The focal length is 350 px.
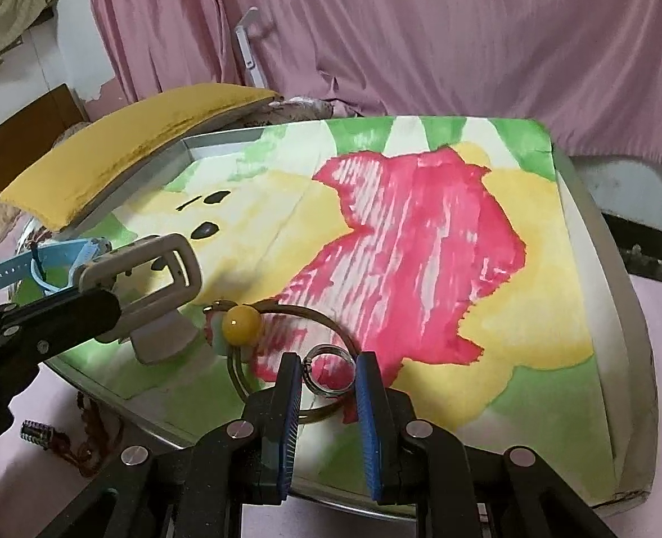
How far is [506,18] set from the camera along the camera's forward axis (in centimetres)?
71.8

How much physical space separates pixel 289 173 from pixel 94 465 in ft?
0.803

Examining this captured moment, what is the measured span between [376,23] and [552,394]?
1185mm

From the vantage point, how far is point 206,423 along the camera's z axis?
0.129m

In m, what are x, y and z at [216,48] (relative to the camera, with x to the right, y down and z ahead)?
(-0.477, -0.934, 1.185)

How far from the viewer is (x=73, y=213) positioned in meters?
0.386

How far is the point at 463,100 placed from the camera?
1.002 meters

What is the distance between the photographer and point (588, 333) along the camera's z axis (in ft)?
0.419

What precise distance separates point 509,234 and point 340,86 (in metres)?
1.166

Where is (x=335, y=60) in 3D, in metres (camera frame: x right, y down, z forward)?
(0.020, -0.756, 1.094)

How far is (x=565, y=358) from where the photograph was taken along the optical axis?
0.123 meters

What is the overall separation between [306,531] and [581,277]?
175 mm

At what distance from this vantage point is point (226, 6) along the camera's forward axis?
1.008 m

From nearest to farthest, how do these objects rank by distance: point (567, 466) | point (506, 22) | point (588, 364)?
1. point (567, 466)
2. point (588, 364)
3. point (506, 22)

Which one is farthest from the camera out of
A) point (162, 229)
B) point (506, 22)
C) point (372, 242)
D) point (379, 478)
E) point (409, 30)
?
point (409, 30)

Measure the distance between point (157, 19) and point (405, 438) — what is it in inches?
70.52

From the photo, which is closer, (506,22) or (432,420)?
(432,420)

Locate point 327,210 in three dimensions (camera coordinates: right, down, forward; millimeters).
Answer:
(-2, -39, 230)

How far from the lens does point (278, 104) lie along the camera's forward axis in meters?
0.854

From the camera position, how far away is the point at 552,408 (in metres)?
0.107

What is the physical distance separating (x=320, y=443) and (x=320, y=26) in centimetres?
127.5

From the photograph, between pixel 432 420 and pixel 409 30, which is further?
pixel 409 30

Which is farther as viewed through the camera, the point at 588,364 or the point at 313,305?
the point at 313,305
